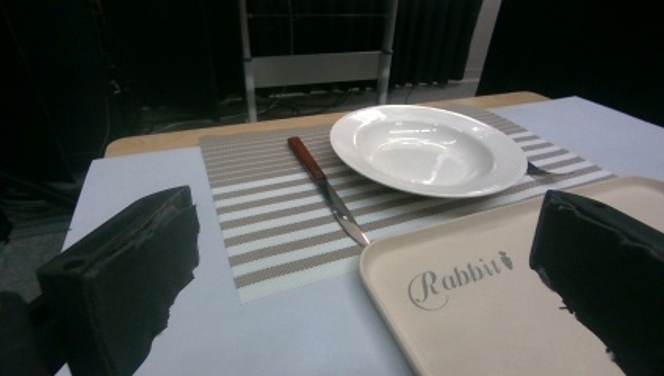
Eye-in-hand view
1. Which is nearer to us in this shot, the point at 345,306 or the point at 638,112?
the point at 345,306
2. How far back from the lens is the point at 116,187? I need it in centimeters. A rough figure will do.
35 cm
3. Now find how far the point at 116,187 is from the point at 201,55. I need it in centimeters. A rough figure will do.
136 cm
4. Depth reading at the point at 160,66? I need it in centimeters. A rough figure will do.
162 cm
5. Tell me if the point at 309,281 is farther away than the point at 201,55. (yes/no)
no
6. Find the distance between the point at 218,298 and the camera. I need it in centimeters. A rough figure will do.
24 cm
